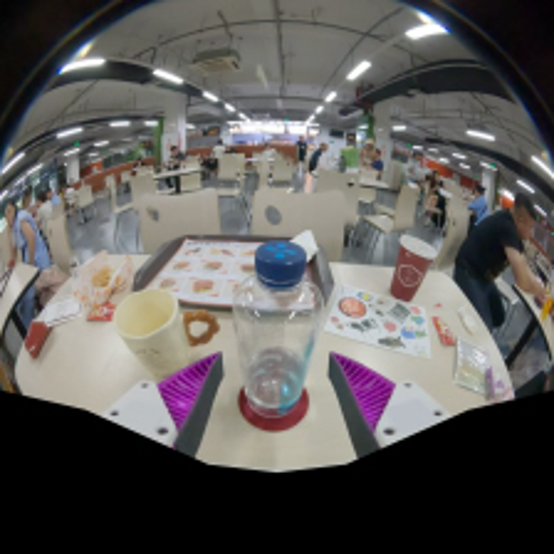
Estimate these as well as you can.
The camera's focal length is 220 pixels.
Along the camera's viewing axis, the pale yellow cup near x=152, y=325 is 26.9 centimetres out.
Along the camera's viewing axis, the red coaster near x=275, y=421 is 21.8 centimetres out.
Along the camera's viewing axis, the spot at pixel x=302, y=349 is 14.1 centimetres out.
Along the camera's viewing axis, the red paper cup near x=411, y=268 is 37.3 centimetres out.
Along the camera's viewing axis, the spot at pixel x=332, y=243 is 79.3 centimetres out.
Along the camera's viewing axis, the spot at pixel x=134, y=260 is 51.1 centimetres out.
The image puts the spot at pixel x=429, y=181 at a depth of 352.6 centimetres.
